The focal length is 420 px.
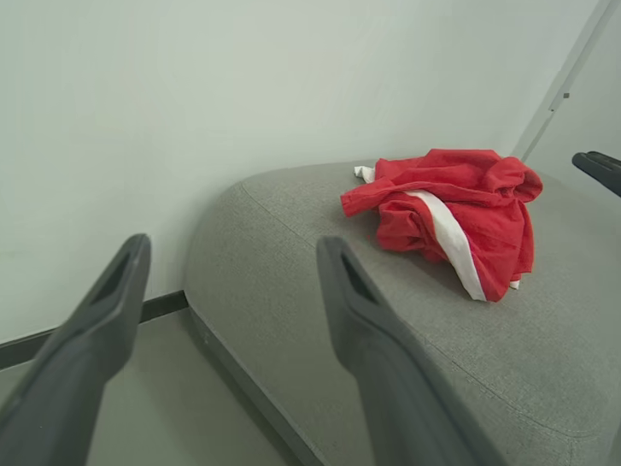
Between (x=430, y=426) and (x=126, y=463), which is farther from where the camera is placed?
(x=126, y=463)

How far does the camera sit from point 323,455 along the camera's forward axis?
0.535 metres

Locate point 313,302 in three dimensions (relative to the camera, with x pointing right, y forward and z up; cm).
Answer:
(0.5, 52.5, -8.7)

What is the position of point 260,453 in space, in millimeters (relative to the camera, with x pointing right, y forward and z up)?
(-78, 655, -355)

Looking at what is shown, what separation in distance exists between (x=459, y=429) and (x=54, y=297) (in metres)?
0.681

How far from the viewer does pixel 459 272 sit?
50.1 centimetres

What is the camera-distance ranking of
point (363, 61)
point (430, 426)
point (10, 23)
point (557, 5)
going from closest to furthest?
1. point (430, 426)
2. point (10, 23)
3. point (363, 61)
4. point (557, 5)

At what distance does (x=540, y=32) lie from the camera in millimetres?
1299

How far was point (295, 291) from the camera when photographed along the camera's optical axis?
0.541 meters

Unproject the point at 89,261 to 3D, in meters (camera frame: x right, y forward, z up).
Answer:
(-0.350, 0.613, -0.046)

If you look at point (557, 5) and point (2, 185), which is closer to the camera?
point (2, 185)

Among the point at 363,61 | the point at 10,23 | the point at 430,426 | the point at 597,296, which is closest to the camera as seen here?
the point at 430,426

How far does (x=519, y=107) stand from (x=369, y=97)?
0.966m

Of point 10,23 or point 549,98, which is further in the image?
point 549,98

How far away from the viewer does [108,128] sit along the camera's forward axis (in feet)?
1.670

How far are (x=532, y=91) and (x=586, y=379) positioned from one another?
4.508 ft

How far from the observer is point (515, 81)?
55.84 inches

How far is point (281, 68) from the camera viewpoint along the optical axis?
67.1cm

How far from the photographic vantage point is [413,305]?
19.52 inches

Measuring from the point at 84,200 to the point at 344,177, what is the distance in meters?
0.425

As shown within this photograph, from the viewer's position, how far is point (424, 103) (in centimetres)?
106.4

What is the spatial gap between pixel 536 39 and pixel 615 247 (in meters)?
0.739

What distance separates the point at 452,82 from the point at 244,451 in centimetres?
97.3
